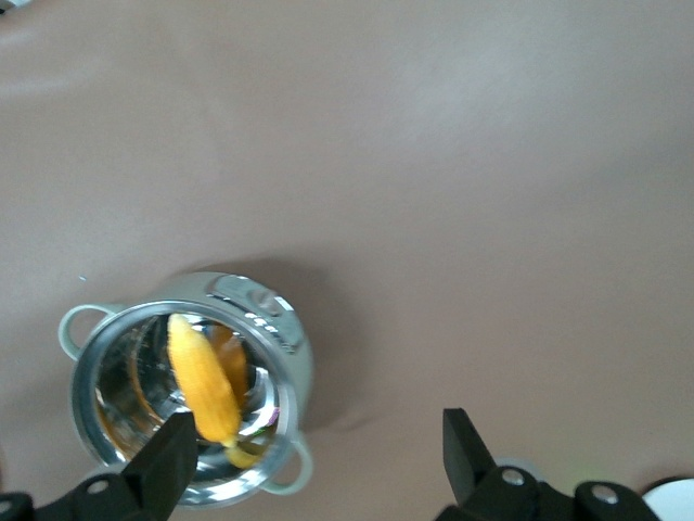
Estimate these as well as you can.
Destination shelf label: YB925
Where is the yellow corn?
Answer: Inside the metal pot
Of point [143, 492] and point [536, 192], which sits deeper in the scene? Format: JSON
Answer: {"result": "point [536, 192]"}
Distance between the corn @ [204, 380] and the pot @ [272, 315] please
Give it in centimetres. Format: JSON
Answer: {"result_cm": 10.4}
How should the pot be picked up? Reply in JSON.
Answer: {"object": "pot", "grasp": "hold a side handle or the rim", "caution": "keep it level so the contents stay inside"}
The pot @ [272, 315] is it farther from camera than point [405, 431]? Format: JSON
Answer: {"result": false}
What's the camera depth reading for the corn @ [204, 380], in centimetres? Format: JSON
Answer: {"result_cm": 45.4}
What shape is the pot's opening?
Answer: The pot's opening is round.
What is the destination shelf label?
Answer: The destination shelf label is YB925.
